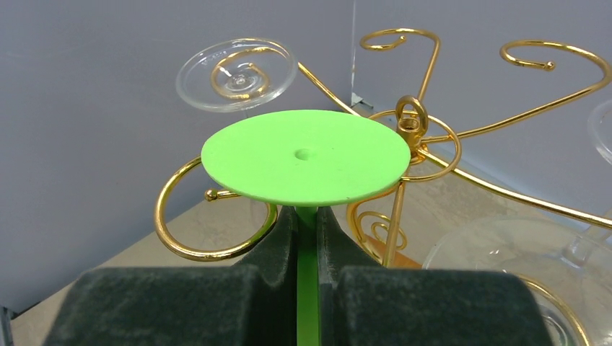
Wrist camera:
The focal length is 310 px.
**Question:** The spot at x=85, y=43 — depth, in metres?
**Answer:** It's about 0.355 m away.

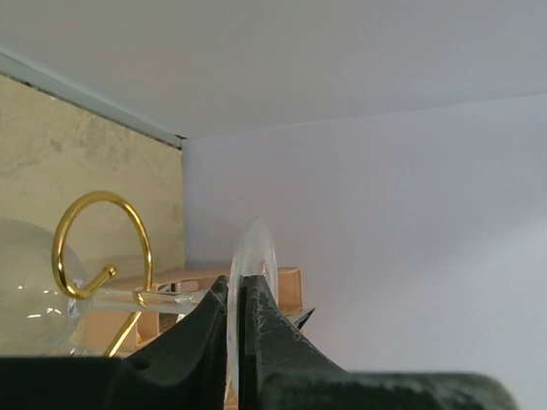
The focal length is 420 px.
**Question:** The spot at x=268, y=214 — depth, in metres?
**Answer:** It's about 0.995 m away.

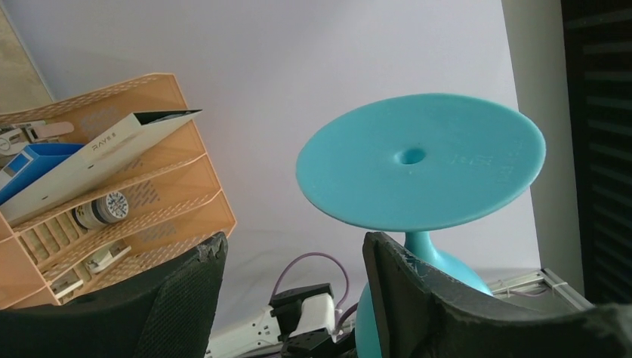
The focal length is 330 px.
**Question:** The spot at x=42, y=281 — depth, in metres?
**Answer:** It's about 0.449 m away.

